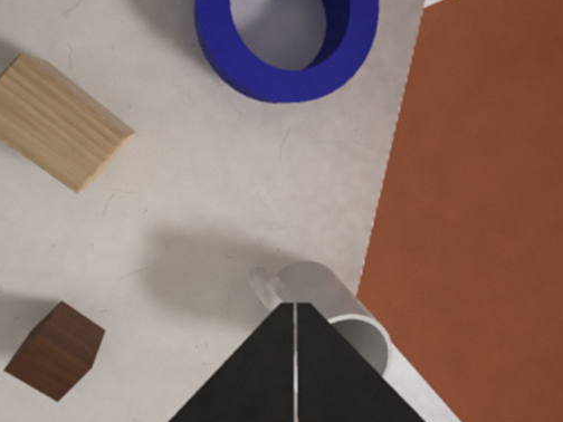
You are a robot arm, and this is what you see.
> does the gripper need to shift left to line up with the mug
(Y/N)
N
> Tell me how to nudge the arm so it's aiming right at the block located at 51,122.
The horizontal and vertical correction to target the block located at 51,122 is 13.6 cm left and 6.3 cm up.
> how far ahead along the gripper direction is the block located at 57,352
The block located at 57,352 lies ahead of the gripper tips, along the gripper axis, by 10.9 cm.
> For this frame, decide whether the end effector is aligned with the surface at 287,157 to within 1.6 cm. (Y/N)
N
> Check: the block located at 57,352 lies to the left of the end effector? (Y/N)
Y
> Please report the left/right offset of the surface at 132,117 from the gripper.
To line the gripper up with the surface at 132,117, it needs to move 11.3 cm left.
> how far left right up down to get on the surface at 92,344
To face the surface at 92,344 head-on, the hand should translate 14.1 cm left and 9.0 cm down.
> Tell me the along-axis distance from the gripper's tips to the mug.
Ignoring sideways offset, the mug is ahead of the fingertips along the gripper's pointing direction by 12.3 cm.
